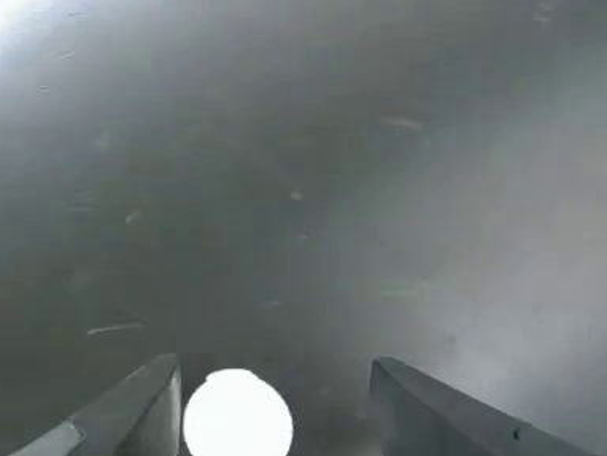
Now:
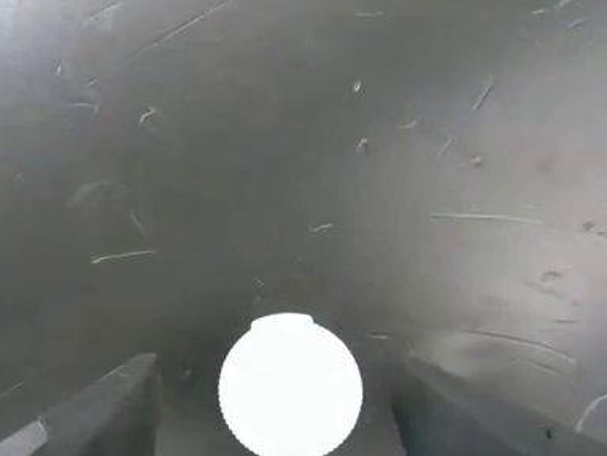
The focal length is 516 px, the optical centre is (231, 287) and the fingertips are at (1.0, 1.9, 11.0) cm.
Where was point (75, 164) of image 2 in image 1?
[71, 255]
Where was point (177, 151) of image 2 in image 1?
[154, 245]
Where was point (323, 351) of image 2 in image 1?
[260, 394]
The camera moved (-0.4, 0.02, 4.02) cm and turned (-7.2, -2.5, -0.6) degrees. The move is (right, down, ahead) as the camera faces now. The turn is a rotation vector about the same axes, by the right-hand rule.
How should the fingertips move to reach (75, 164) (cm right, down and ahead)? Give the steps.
In image 1: (71, 255)
Lens distortion: small
Corrected for the turn = (71, 255) rotated by (7.2, 2.5, 0.6) degrees = (94, 188)
Parallax in y = 188 - 164 = 24 px
Pixels from centre = 188 - 287 = -99 px
Depth = (focal length · move down - pixels from centre · move ahead) / parallax = (516 · 0.02 - (-99) · 4.02) / 24 = (10.32 - (-397.98)) / 24 = 408.3 / 24 = 17.0 cm
Right of the camera = (x - centre x) · depth / focal length = (75 - 231) · 17.0 / 516 = -5.1 cm
Down from the camera = (y - centre y) · depth / focal length = (164 - 287) · 17.0 / 516 = -4.1 cm
Offset = (right, down, depth) - fingertips = (-5.1, -4.1, 17.0) - (1.0, 1.9, 11.0) = (-6.1, -6.0, 6.0) cm
If I closed now, would that point be between the fingertips? no
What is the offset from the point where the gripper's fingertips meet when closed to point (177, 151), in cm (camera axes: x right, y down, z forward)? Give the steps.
In image 1: (154, 245)
Lens distortion: small
Corrected for the turn = (154, 245) rotated by (7.2, 2.5, 0.6) degrees = (176, 178)
Parallax in y = 178 - 151 = 27 px
Pixels from centre = 178 - 287 = -109 px
Depth = (focal length · move down - pixels from centre · move ahead) / parallax = (516 · 0.02 - (-109) · 4.02) / 27 = (10.32 - (-438.18)) / 27 = 448.5 / 27 = 16.6 cm
Right of the camera = (x - centre x) · depth / focal length = (177 - 231) · 16.6 / 516 = -1.7 cm
Down from the camera = (y - centre y) · depth / focal length = (151 - 287) · 16.6 / 516 = -4.4 cm
Offset = (right, down, depth) - fingertips = (-1.7, -4.4, 16.6) - (1.0, 1.9, 11.0) = (-2.7, -6.3, 5.6) cm
If I closed now, would that point be between the fingertips? no
